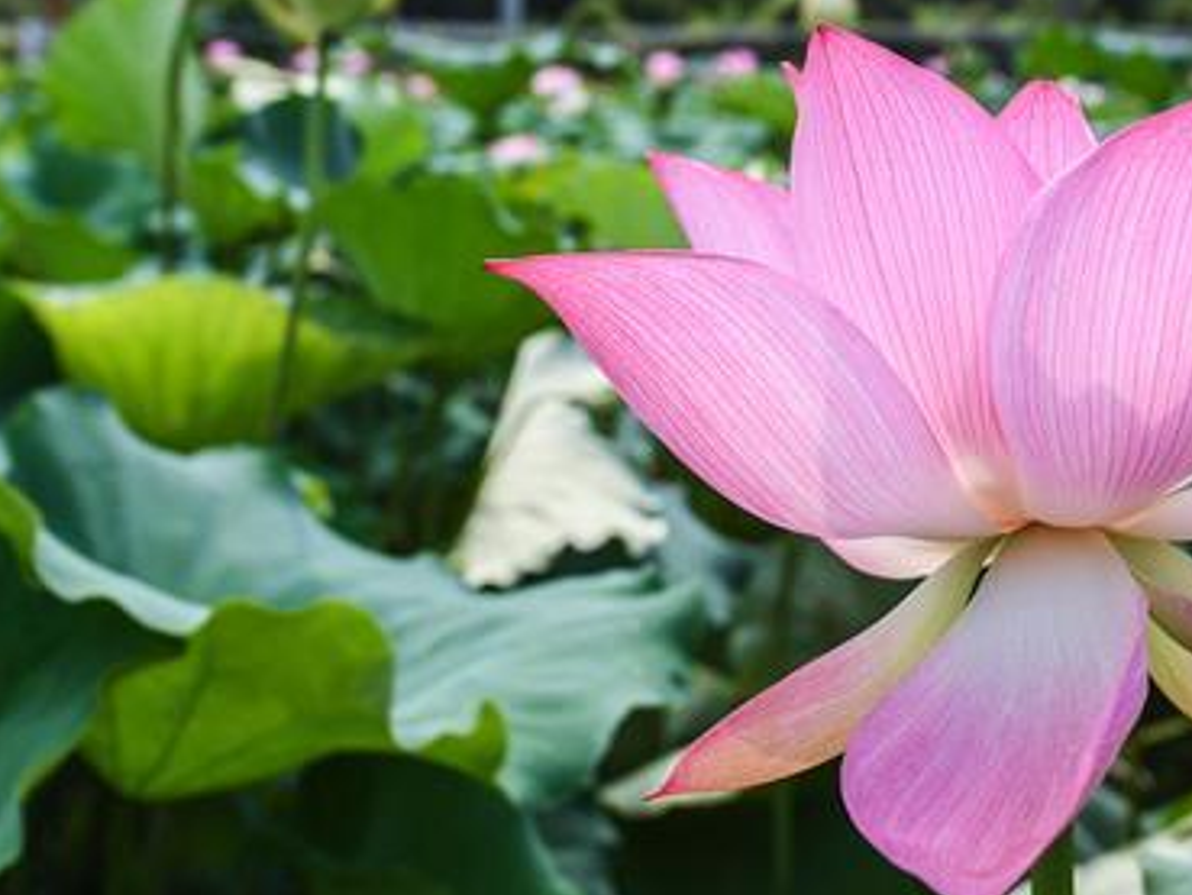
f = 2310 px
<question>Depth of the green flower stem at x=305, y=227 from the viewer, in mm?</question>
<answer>1147 mm</answer>
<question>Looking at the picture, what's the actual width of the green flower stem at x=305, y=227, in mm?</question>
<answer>8 mm</answer>
